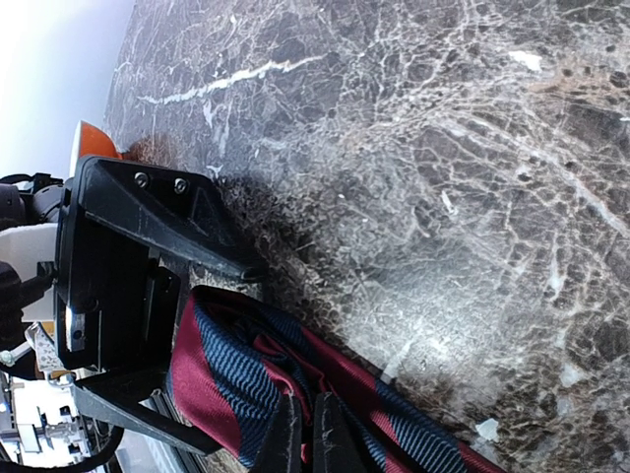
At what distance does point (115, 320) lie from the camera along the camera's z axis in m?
0.15

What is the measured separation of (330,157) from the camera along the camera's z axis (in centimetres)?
10.5

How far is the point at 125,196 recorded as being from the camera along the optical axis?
0.353 ft

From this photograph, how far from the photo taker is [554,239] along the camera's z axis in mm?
57

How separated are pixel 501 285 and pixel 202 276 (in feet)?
0.47

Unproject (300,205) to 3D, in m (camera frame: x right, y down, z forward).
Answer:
(-0.002, -0.011, 0.115)

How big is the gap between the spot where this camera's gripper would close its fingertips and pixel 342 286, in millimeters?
39

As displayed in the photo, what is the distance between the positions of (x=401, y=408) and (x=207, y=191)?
0.377 feet

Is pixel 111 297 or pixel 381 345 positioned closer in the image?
pixel 381 345

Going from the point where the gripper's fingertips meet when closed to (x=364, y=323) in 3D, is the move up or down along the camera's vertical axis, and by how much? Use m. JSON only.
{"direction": "up", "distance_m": 0.027}

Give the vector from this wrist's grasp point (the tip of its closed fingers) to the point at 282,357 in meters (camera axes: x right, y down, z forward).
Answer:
(-0.007, -0.016, 0.003)

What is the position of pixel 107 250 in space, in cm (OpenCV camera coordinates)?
(-8.8, 0.6, 13.3)

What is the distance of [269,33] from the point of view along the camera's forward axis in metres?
0.13

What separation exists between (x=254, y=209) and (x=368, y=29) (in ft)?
0.27

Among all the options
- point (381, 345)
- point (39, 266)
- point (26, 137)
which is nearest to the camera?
point (381, 345)

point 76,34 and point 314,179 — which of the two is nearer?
point 314,179

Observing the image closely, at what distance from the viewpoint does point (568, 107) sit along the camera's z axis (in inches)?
2.10

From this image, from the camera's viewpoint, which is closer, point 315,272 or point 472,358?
point 472,358

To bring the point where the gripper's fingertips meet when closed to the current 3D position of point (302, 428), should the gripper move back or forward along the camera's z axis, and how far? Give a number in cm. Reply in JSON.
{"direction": "back", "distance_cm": 1.7}

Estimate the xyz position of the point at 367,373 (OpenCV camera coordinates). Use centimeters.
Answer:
(1.8, 3.9, 9.1)

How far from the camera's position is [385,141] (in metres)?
0.09

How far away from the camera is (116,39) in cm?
46.6

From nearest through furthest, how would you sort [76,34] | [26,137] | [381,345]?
1. [381,345]
2. [76,34]
3. [26,137]

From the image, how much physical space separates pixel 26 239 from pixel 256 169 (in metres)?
0.12

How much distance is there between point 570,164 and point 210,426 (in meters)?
0.12

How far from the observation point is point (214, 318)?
0.346ft

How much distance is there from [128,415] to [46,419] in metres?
3.19
